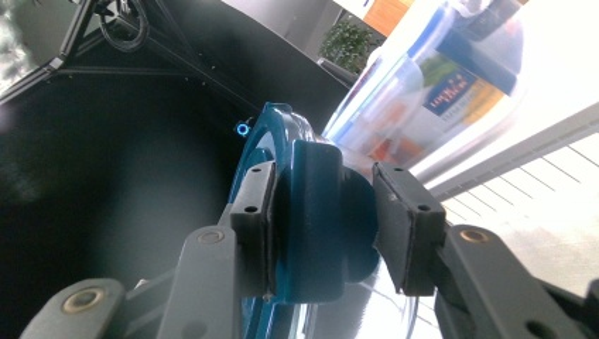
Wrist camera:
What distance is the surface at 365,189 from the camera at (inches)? About 4.7 in
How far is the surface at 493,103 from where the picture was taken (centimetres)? About 16.8 cm
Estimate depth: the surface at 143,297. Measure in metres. About 0.064 m
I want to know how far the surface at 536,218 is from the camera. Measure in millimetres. About 340 mm
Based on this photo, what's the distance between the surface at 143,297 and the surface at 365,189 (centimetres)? About 8.2 cm
